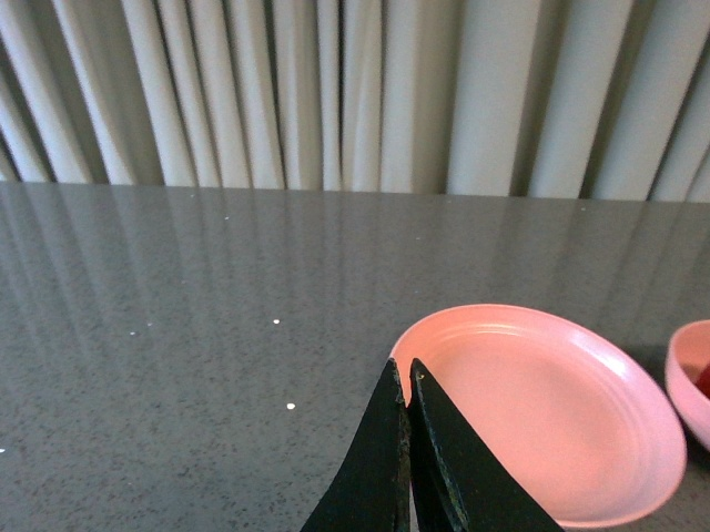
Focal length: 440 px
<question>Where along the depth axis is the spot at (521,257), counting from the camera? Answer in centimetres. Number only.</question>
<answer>54.1</answer>
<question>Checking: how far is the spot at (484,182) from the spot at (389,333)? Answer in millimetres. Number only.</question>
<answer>375</answer>
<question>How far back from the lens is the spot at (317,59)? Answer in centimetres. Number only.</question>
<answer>60.5</answer>
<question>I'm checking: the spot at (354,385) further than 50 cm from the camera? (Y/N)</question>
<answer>N</answer>
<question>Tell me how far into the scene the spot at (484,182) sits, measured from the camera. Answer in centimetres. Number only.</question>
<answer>68.1</answer>
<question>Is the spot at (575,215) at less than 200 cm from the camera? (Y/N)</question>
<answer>Y</answer>
